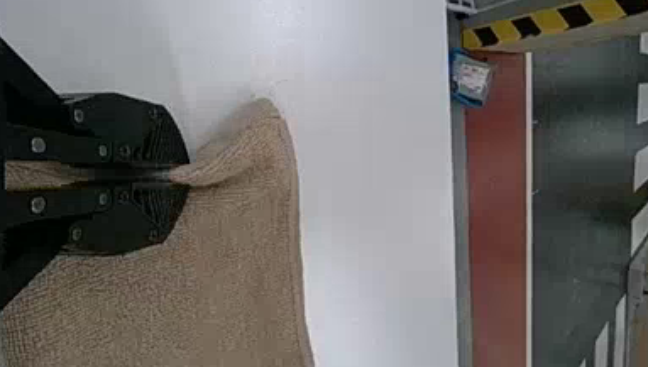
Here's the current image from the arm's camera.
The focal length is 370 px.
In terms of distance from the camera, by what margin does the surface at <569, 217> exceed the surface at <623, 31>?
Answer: By about 1.54 m.
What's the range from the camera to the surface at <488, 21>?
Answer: That's 1.81 m.
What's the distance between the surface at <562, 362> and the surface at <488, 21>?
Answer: Looks like 3.37 m.
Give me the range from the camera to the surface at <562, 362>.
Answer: Looks like 3.55 m.
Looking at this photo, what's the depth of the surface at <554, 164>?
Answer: About 3.06 m from the camera.
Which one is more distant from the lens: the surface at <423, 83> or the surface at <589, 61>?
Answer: My answer is the surface at <589, 61>.
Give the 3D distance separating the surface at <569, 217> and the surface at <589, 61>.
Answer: Straight line: 1.51 m.
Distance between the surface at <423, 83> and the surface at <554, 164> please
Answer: I'd say 3.24 m.
